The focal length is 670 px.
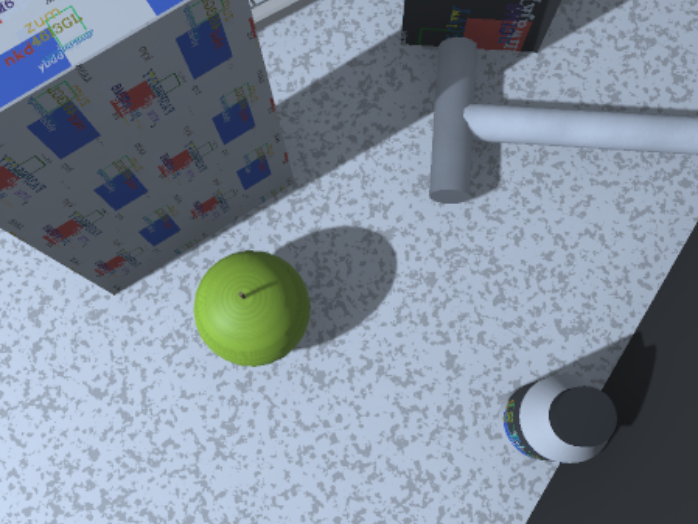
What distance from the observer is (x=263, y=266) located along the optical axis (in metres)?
0.394

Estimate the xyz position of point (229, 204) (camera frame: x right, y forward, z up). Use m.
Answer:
(-0.078, 0.437, 0.037)

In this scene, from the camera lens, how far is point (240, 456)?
425mm

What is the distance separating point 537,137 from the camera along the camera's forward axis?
45.8 centimetres

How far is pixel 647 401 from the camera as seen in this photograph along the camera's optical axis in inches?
13.61

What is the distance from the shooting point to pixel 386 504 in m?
0.416

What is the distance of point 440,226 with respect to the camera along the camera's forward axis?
463mm

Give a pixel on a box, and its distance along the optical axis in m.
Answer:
[87,92], 0.268 m

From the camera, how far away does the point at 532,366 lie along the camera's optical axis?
17.21 inches

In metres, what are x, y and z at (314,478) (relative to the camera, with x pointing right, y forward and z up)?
(-0.022, 0.420, -0.138)

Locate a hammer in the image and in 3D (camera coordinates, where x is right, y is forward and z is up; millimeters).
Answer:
(572,128), at (147, 454, 87)

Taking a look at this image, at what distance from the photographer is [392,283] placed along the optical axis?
0.453 m
